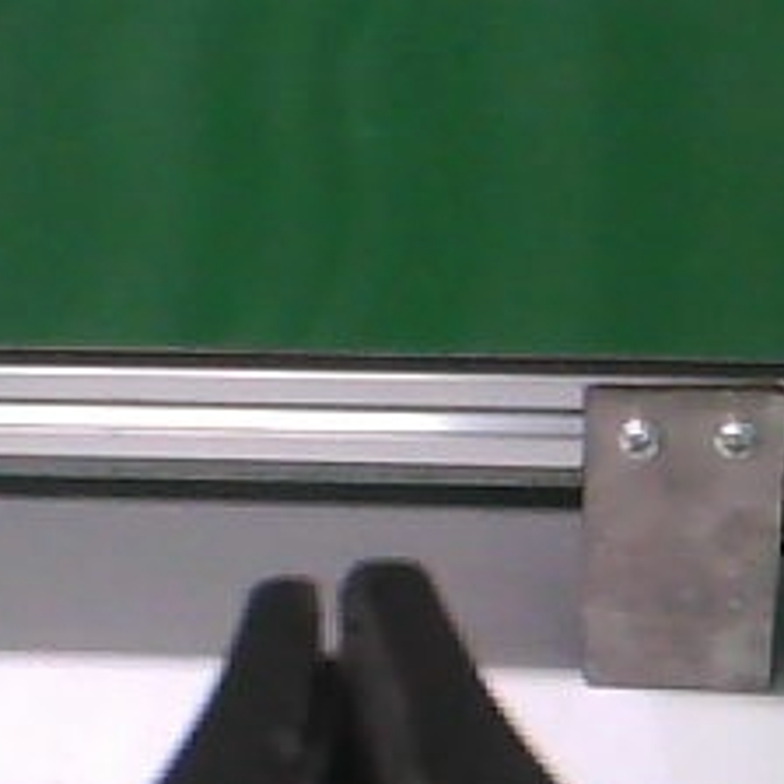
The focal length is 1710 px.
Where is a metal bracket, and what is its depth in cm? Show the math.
Location: (680, 460)
Edge pixels: (587, 534), (779, 538)
Apparent span = sqrt((779 - 587)**2 + (538 - 534)**2) = 192 px
True span ~ 3.3 cm
Depth = focal length * true span / apparent span = 1710 * 3.3 / 192 = 29.4 cm
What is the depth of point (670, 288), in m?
0.301
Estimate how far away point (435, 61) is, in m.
0.378
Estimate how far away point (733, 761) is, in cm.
30.3
